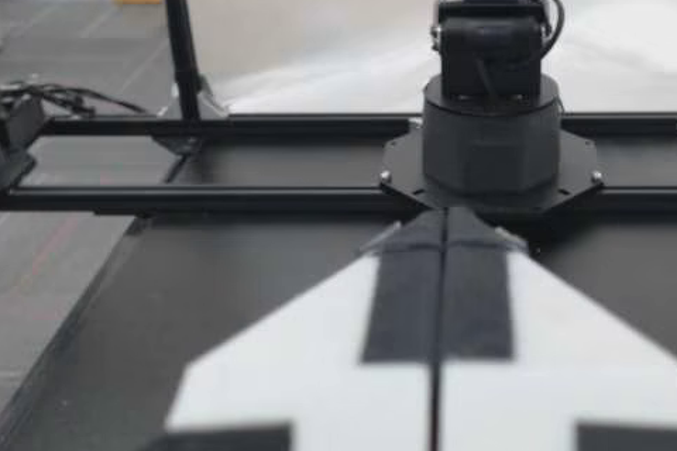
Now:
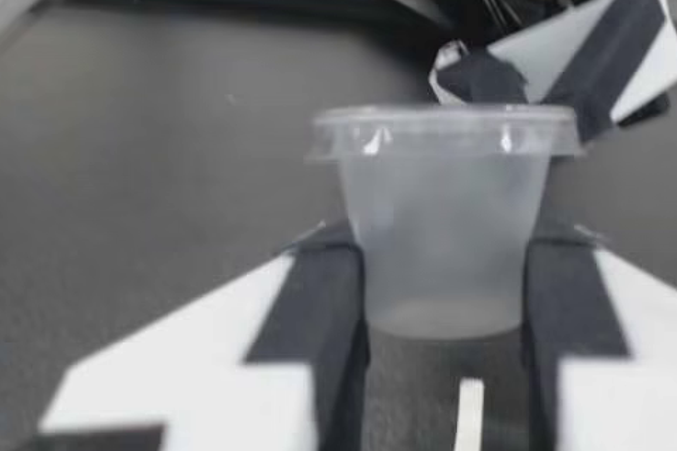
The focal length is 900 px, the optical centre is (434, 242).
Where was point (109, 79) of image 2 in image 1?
[200, 289]
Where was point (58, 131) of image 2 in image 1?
[171, 337]
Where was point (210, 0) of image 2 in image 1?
[264, 210]
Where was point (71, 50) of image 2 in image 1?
[166, 267]
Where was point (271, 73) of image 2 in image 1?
[321, 269]
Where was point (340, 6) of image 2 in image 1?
[366, 204]
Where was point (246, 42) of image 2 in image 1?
[297, 244]
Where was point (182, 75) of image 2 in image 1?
[254, 278]
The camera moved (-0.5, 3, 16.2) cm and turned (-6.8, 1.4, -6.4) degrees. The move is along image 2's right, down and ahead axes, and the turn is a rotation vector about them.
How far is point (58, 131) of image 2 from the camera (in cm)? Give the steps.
In image 1: (171, 337)
Lens distortion: small
Without the rotation = (171, 337) rotated by (6.8, -1.4, 6.4) degrees = (145, 199)
Shift in x = 145 - 58 = 87 px
Pixels from centre = 145 - 434 = -289 px
Depth = (focal length · move right - pixels from centre · move ahead) / shift = (900 · (-0.5) - (-289) · 16.2) / 87 = (-450 - (-4681.8)) / 87 = 4231.8 / 87 = 48.6 cm
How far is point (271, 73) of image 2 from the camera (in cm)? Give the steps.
In image 1: (321, 269)
Lens distortion: small
Without the rotation = (321, 269) rotated by (6.8, -1.4, 6.4) degrees = (302, 148)
Shift in y = 148 - 73 = 75 px
Pixels from centre = 148 - 242 = -94 px
Depth = (focal length · move down - pixels from centre · move ahead) / shift = (900 · 3 - (-94) · 16.2) / 75 = (2700 - (-1522.8)) / 75 = 4222.8 / 75 = 56.3 cm
